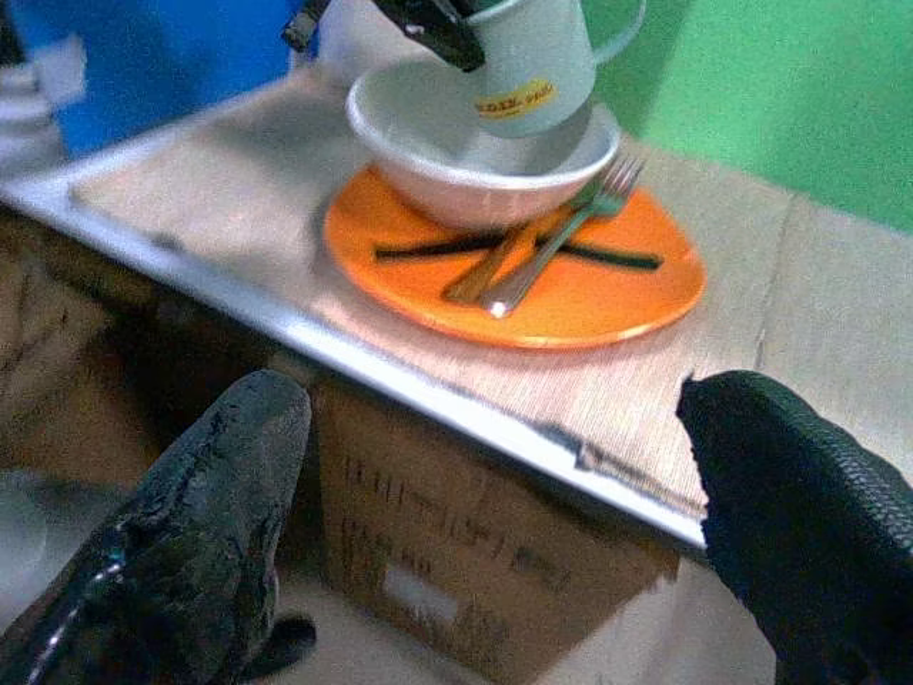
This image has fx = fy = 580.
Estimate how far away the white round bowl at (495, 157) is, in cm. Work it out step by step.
Real size ≈ 13.5 cm
Edges: (348, 118), (585, 181)
Size in pixels = sqrt((585 - 348)^2 + (181 - 118)^2) = 245 px
Distance = focal length * real size / size in pixels = 580 * 13.5 / 245 = 32.0 cm
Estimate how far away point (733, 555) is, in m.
0.085
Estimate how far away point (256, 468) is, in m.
0.078
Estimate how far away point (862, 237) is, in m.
0.459
